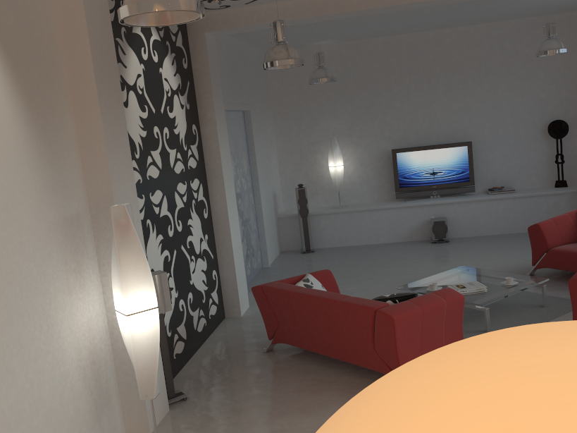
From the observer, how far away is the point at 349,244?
1086 cm

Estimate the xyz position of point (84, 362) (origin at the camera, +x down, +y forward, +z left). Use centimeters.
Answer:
(99, 429, 139)

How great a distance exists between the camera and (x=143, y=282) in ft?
13.9

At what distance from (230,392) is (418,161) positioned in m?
6.57

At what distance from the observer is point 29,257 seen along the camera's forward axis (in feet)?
12.4

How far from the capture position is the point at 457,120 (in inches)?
425

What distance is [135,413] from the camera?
473 centimetres

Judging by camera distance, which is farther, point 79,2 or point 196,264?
point 196,264

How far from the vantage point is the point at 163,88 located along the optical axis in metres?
6.16

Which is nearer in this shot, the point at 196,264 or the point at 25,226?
the point at 25,226

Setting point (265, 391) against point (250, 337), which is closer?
point (265, 391)

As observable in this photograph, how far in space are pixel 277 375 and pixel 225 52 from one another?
4.76m

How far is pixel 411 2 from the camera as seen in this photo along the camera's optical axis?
6.55 meters

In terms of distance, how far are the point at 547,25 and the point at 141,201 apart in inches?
227

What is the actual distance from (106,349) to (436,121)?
25.7 ft

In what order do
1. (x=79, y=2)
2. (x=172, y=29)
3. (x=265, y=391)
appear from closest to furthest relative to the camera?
(x=79, y=2), (x=265, y=391), (x=172, y=29)

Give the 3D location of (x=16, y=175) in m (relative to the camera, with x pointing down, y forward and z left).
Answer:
(-0.24, 3.72, 1.60)

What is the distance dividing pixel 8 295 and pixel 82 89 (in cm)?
157

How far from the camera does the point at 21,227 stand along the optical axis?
12.2 ft

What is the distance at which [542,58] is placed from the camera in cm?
1039

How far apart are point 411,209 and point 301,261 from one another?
7.03ft

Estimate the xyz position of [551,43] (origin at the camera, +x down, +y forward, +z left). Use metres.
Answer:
(-2.21, 7.92, -3.35)

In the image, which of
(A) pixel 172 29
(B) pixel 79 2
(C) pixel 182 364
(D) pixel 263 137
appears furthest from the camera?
(D) pixel 263 137
